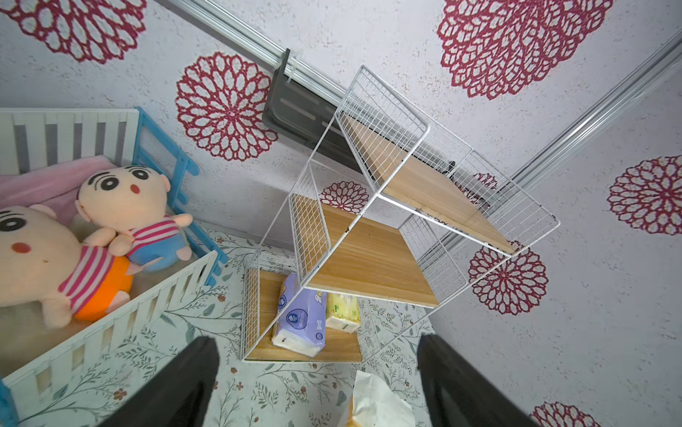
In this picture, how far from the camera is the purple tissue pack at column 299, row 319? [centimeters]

Roughly 50.6 cm.

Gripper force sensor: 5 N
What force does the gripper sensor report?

The gripper force sensor reports 5 N.

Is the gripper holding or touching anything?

The gripper's fingers are apart and don't clearly hold anything, though a white crumpled item is visible between them at the bottom edge.

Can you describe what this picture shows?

A tilted view, past two dark blurry gripper fingers, shows a white wire rack with wooden shelves beside a small white and blue crib holding two plush dolls, against a pale wall with red lacy round patterns.

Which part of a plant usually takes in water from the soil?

The roots

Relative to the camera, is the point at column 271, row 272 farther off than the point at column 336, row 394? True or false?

True.

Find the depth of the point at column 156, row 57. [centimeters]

Approximately 40.4 cm.

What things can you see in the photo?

There is a wire rack with wooden shelves, a purple pack, a yellow pack, a white crumpled item, two plush dolls, a pink cloth, a small crib, a dark tray-like object and two gripper fingers.

